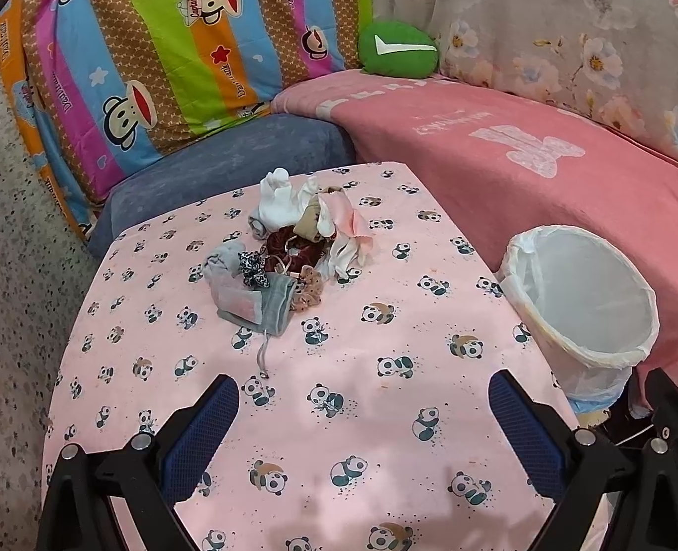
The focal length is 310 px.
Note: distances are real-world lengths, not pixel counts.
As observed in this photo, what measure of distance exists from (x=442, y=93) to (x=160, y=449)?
3.558 feet

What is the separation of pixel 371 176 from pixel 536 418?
1.763 feet

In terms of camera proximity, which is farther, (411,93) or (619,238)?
(411,93)

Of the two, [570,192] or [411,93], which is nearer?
[570,192]

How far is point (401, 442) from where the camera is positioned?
22.9 centimetres

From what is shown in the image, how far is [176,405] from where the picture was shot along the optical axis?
27.6cm

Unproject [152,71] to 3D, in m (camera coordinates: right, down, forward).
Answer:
(-0.591, -0.628, 0.656)

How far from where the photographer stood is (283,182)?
414mm

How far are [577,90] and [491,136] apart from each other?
1.881 ft

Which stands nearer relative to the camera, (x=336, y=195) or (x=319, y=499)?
(x=319, y=499)

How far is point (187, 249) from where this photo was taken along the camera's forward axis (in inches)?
18.51

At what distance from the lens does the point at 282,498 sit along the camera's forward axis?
0.670 feet

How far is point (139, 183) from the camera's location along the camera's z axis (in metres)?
0.747

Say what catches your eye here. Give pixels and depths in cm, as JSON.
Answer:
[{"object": "striped monkey-print cover", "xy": [158, 60], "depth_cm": 64.4}, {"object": "table", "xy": [357, 359], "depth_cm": 29.4}]

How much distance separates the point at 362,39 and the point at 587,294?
128.6cm

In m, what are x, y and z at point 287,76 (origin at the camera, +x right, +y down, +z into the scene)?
(-0.213, -0.760, 0.985)

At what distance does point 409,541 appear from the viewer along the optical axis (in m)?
0.165

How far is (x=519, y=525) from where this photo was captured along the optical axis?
151 millimetres
